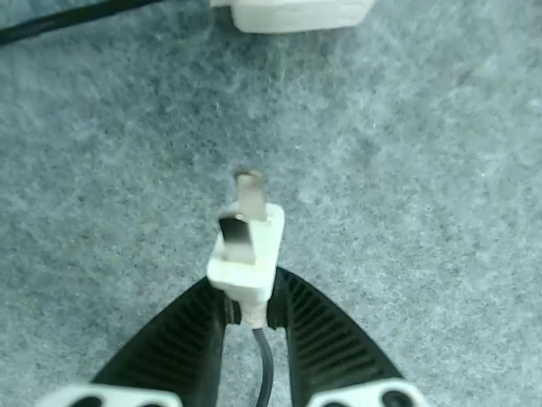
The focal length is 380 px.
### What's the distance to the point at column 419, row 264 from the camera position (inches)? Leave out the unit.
6.7

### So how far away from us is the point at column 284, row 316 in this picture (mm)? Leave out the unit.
110

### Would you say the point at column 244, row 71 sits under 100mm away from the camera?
No

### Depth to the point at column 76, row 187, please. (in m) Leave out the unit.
0.156

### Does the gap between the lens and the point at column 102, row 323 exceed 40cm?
No

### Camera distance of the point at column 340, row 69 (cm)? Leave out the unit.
15.1

